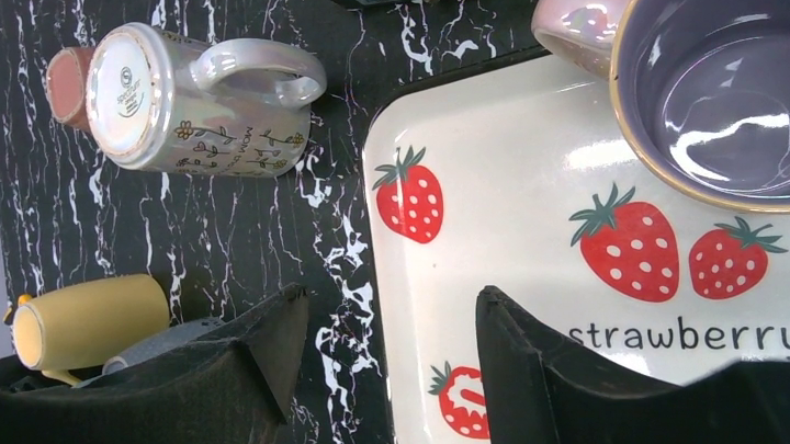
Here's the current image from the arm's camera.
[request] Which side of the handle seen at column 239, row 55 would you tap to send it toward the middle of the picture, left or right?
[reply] left
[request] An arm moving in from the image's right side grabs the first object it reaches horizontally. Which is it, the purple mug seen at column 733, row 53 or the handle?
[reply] the purple mug
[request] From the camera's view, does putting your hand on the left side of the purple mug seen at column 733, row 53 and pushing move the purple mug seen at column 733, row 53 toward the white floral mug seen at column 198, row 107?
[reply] no
